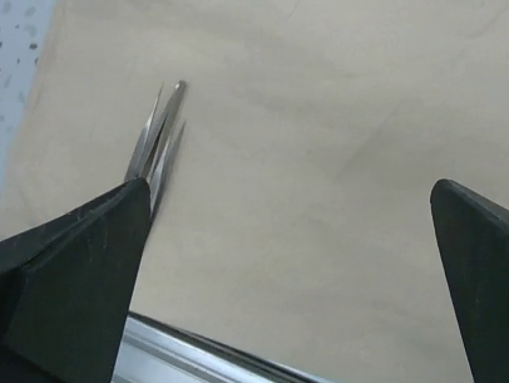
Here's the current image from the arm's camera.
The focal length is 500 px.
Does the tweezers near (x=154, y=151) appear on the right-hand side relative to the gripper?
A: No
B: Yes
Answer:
A
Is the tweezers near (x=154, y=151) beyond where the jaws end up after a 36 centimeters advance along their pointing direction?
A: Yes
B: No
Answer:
B
